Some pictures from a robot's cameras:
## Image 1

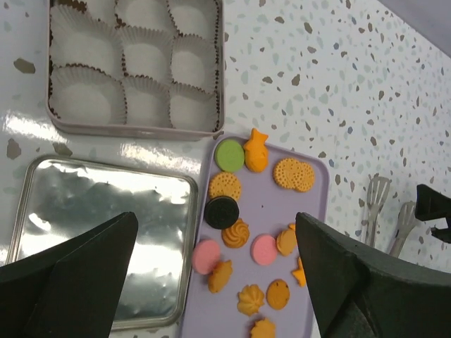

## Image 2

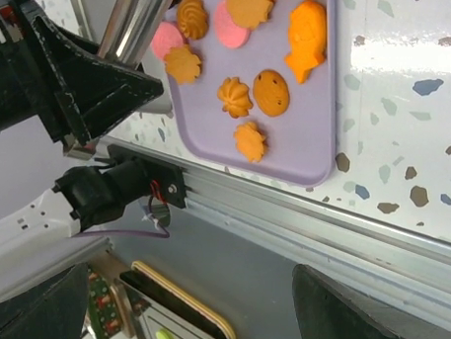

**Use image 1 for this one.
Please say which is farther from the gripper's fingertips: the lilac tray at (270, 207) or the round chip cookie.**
the lilac tray

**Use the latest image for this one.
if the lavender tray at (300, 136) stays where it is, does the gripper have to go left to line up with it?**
no

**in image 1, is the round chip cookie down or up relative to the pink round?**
up

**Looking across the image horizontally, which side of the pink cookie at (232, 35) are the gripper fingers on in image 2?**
left

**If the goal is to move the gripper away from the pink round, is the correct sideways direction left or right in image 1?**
left

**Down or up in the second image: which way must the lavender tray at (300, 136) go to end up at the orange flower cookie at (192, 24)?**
up

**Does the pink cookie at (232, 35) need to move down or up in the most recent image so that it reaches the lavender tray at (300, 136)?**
down

